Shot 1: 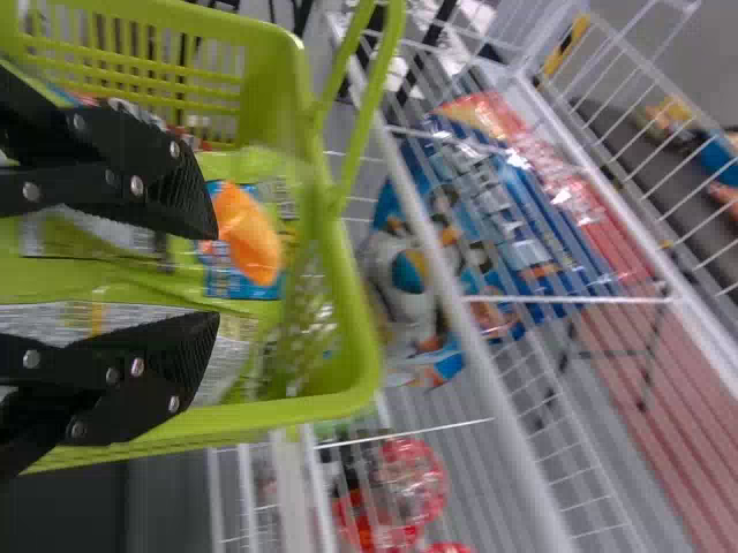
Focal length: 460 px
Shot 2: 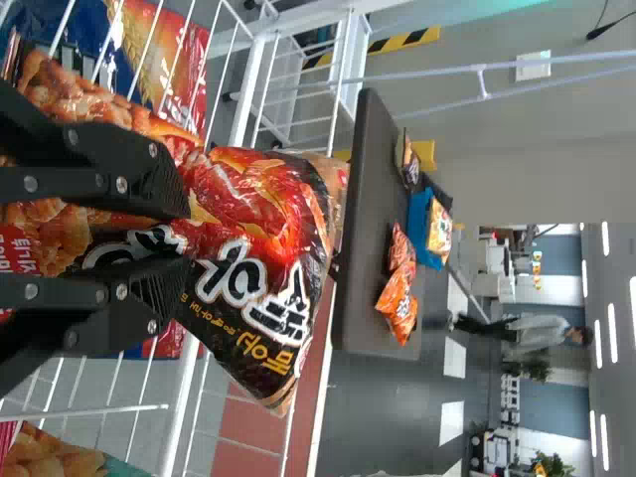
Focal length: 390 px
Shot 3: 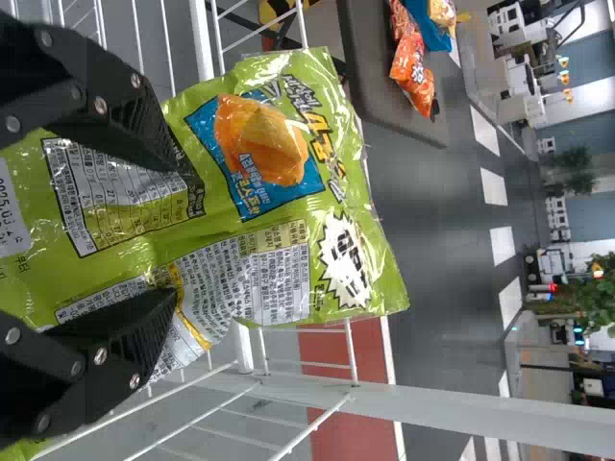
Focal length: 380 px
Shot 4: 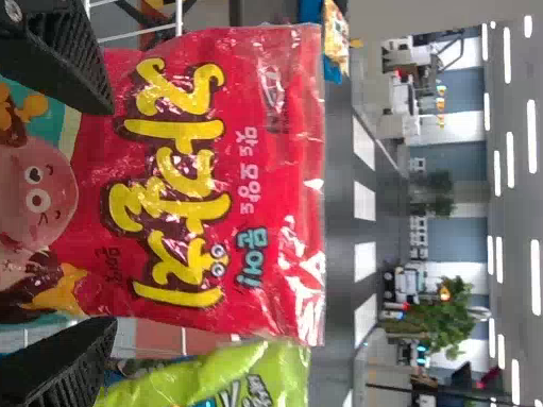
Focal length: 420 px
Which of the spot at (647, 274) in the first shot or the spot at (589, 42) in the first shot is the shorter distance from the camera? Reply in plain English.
Going with the spot at (647, 274) in the first shot.

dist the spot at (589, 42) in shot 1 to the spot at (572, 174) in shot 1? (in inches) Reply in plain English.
Roughly 69.9in.

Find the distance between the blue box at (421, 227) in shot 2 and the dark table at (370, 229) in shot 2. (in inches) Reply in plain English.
Somewhere around 13.5in.

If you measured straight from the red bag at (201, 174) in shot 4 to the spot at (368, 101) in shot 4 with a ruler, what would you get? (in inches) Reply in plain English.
It's about 241.6in.

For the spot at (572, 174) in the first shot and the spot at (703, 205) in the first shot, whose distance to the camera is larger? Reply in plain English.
Probably the spot at (703, 205) in the first shot.

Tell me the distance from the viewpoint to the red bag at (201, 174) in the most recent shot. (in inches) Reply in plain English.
That's 7.8in.

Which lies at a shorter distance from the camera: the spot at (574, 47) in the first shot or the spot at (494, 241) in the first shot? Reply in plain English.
I'd say the spot at (494, 241) in the first shot.

